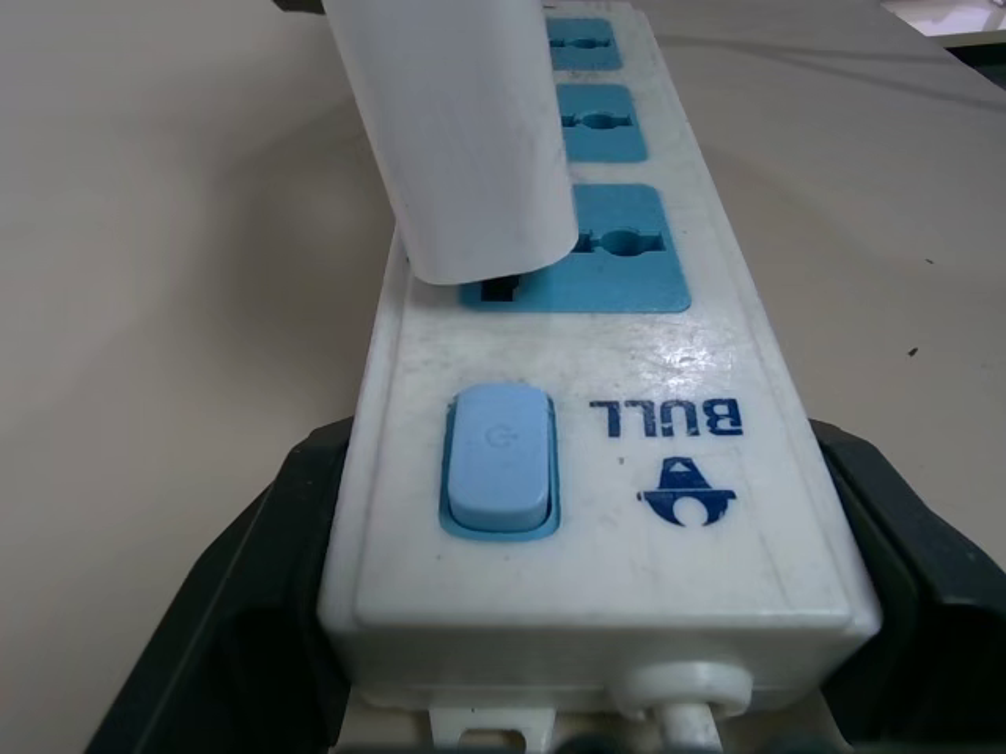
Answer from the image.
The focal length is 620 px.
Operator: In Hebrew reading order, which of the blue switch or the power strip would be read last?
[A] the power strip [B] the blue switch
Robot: B
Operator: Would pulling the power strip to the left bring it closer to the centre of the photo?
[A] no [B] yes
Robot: B
